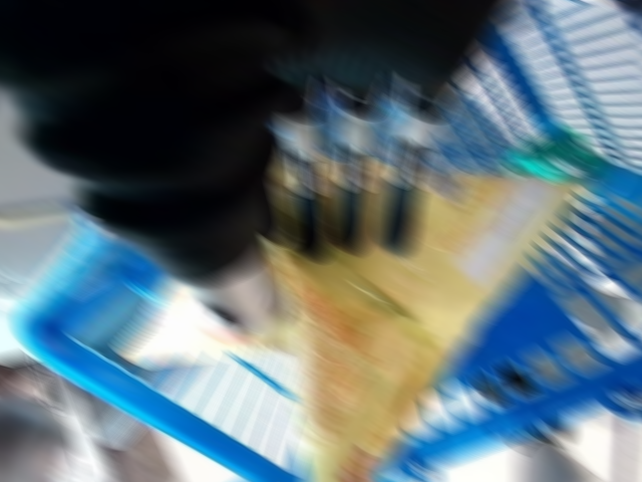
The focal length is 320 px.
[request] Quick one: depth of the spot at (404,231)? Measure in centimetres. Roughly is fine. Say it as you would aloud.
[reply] Fourteen centimetres
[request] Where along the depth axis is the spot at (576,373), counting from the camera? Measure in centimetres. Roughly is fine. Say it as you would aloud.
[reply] Twenty centimetres
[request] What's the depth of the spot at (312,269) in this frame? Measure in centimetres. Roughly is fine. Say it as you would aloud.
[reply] Fifteen centimetres
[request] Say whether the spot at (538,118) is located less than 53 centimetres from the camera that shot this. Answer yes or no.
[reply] Yes
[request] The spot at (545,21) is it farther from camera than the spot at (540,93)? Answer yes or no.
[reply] No
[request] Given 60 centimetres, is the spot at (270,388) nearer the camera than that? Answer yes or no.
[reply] Yes
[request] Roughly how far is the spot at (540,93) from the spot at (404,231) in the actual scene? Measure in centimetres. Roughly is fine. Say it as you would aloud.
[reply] Twenty-eight centimetres
